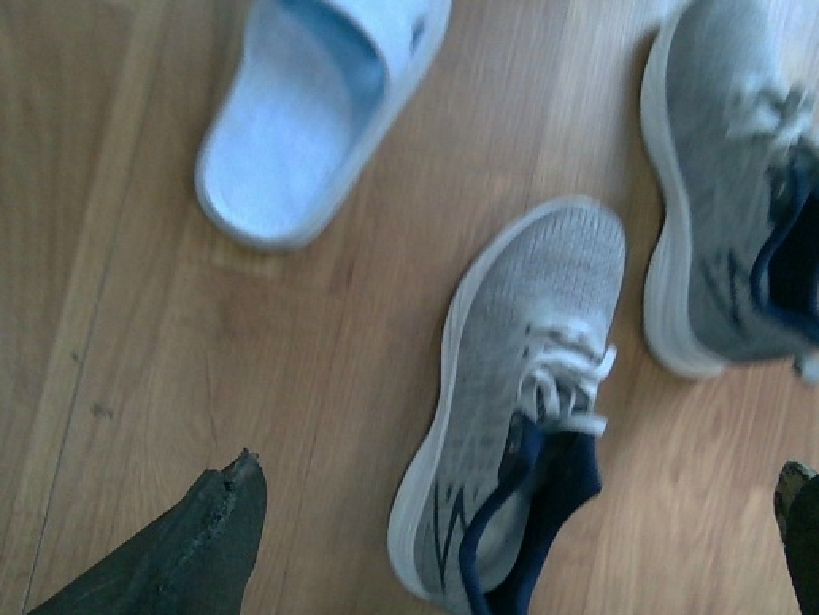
(1) Work out how far left or right the slide is from the claw. Report lengths in cm.
Solution: 8.3 left
(2) find the forward offset of the slide from the fingertips along the gripper's pointing direction
Report lengths in cm. Number only.
Solution: 29.5
